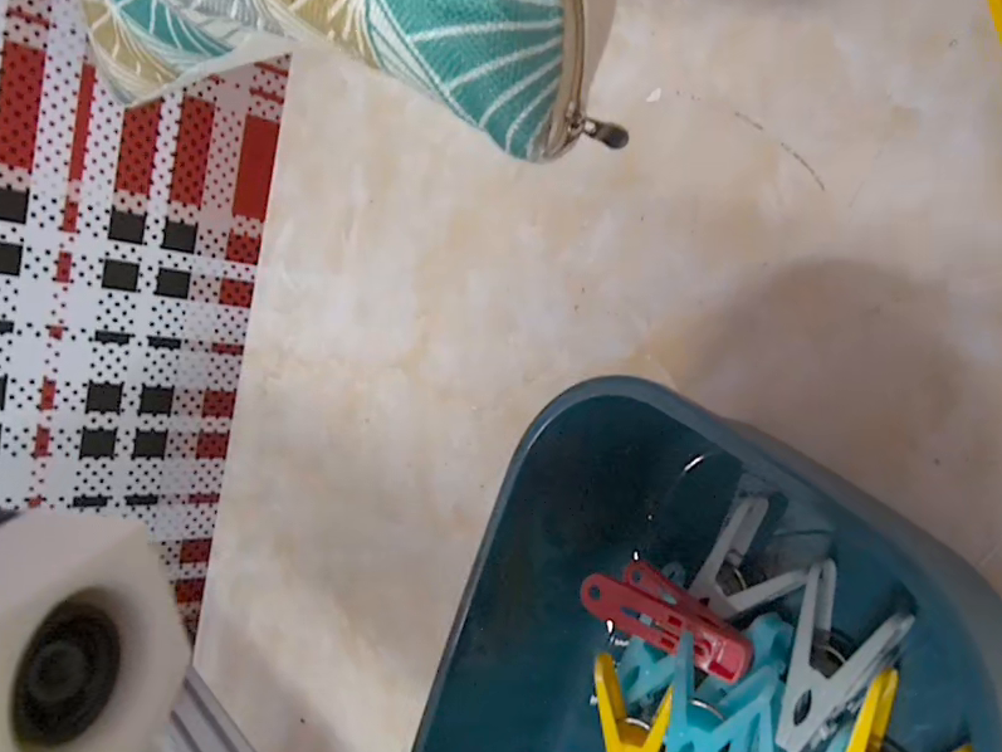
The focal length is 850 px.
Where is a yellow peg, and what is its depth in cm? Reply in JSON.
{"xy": [631, 746], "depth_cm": 28.6}
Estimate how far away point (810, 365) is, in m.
0.27
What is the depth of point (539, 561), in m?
0.29
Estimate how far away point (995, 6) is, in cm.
22.7
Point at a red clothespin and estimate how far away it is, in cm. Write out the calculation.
Pixel: (631, 599)
Endpoints: (593, 575), (751, 661)
Span in the image = √((751 - 593)² + (661 - 575)²) = 180 px
Real span ≈ 5.5 cm
Depth = focal length × real span / span in the image = 850 × 5.5 / 180 = 26.0 cm
